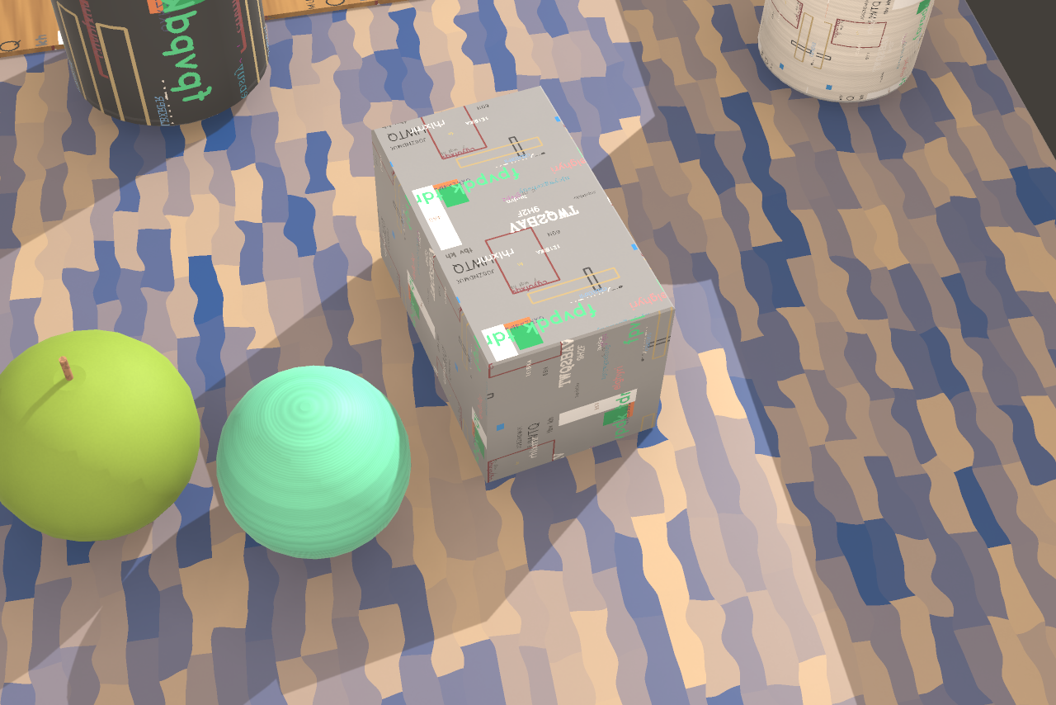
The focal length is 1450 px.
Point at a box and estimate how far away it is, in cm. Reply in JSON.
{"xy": [520, 281], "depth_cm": 50.1}
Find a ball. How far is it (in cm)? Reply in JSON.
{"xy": [313, 462], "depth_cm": 46.9}
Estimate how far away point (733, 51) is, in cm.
68.7
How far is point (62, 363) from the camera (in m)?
0.47
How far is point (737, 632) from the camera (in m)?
0.50
